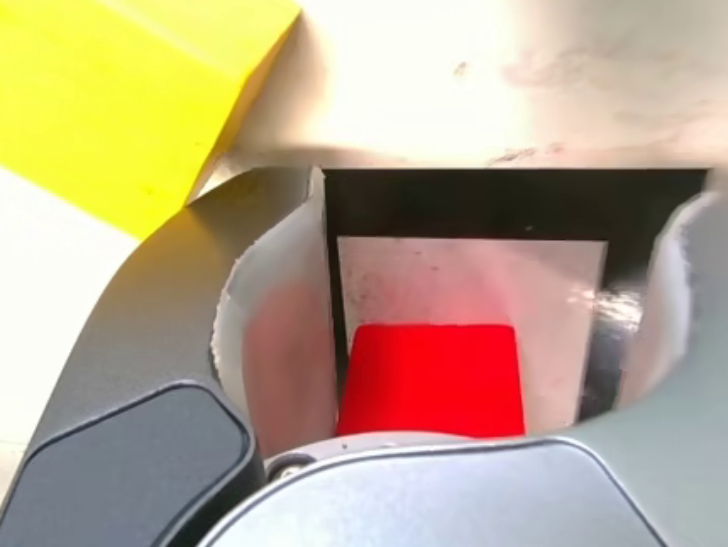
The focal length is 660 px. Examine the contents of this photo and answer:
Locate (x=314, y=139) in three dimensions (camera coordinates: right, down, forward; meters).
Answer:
(-0.011, -0.030, 0.146)

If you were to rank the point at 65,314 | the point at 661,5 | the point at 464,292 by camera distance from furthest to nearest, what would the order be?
the point at 65,314, the point at 464,292, the point at 661,5

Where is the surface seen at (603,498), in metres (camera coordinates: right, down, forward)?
(0.020, 0.019, 0.058)

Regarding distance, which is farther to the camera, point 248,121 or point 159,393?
point 248,121

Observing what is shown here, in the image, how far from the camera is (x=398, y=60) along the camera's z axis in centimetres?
13.3

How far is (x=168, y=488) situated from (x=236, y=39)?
0.07 m

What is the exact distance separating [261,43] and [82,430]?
0.228 ft

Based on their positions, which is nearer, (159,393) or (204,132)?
(159,393)

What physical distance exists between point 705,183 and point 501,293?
0.165 feet

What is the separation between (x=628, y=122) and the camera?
136 mm

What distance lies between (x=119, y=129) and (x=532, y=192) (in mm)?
88

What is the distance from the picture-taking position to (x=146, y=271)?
90mm

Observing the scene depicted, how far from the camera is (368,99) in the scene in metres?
0.14

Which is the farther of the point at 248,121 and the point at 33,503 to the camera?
the point at 248,121

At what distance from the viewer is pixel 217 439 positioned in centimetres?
6.8

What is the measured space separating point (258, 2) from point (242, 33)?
0.01 m

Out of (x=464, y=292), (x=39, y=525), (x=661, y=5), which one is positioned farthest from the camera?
(x=464, y=292)

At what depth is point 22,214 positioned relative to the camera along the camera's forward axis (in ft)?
0.56

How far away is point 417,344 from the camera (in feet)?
0.55

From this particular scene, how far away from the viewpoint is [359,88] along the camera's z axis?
13.8 centimetres

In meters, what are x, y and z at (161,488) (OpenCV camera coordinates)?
(-0.020, 0.021, 0.064)

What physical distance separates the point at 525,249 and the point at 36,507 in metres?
0.12

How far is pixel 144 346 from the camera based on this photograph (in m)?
0.08
